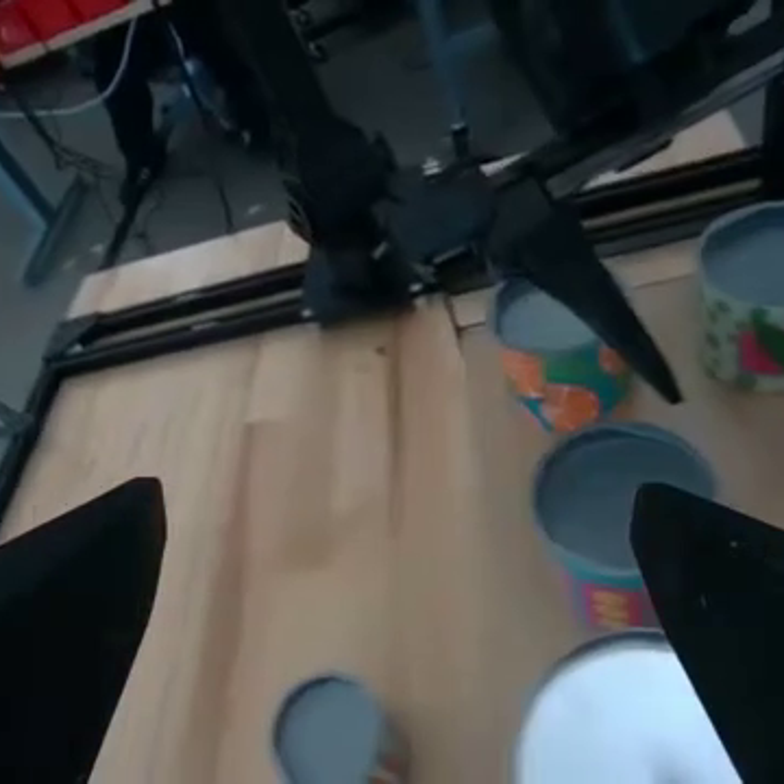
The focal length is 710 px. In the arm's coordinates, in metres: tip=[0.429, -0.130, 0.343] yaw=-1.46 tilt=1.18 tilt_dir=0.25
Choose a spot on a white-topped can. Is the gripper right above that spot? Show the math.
White-topped can: pixel (632, 708)
Going straight down, the gripper lands at: (524, 750)
Gap right in the image ≈ 0.028 m
Gap up in the image ≈ 0.006 m
Image right, in the arm's axes = (cos(yaw), sin(yaw)) = (cos(-1.46), sin(-1.46)) = (0.111, -0.994)
Image up, in the arm's axes = (-sin(yaw), cos(yaw)) = (0.994, 0.111)
Move = gap right · image right + gap up · image up = 0.028 · (0.111, -0.994) + 0.006 · (0.994, 0.111) = (0.009, -0.027) m
Target = tip + move = (0.429, -0.130) + (0.009, -0.027) = (0.438, -0.157) m
Length of the move = √(0.009² + (-0.027)²) = 0.028 m
Lined up (within 0.02 m)? 0.028 ≥ 0.02, so no
